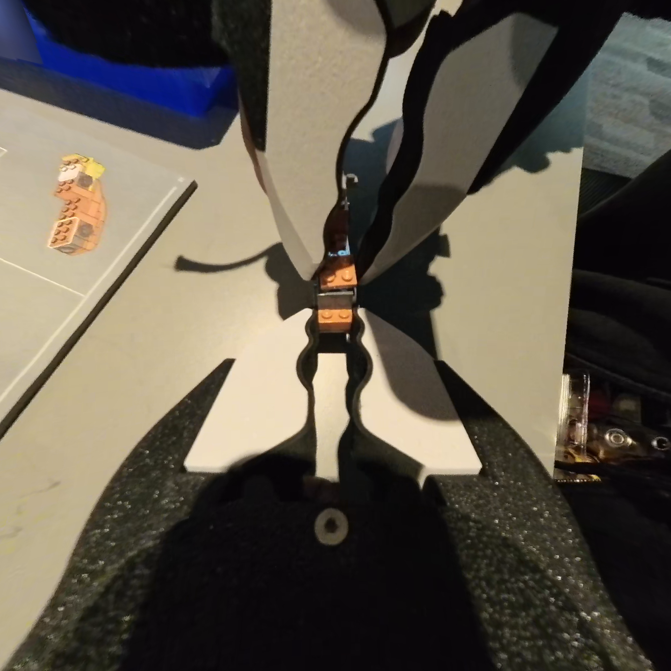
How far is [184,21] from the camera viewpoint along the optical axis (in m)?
0.079

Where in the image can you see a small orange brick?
(334, 318)

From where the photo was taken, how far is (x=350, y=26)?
0.206 feet

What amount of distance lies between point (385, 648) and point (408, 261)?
171 mm

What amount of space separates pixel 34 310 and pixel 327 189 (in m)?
0.161

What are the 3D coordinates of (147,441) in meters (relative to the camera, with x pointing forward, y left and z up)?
(0.067, 0.045, -0.025)

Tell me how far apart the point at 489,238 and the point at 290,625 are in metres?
0.216

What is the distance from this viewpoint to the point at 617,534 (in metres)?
0.127

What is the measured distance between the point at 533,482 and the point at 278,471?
0.187ft

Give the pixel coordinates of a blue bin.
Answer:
[127, 72]

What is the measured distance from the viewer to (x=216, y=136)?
19.2 centimetres

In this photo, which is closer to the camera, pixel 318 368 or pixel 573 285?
pixel 318 368

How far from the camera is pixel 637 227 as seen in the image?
6.92 inches

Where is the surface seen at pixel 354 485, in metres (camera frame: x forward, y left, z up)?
(0.136, -0.009, -0.073)

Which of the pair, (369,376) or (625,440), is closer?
(369,376)

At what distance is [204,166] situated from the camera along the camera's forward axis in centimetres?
18.4

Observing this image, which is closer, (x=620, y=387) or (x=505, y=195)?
(x=620, y=387)

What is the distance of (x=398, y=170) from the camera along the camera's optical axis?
0.099 m

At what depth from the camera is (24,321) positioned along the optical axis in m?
0.139
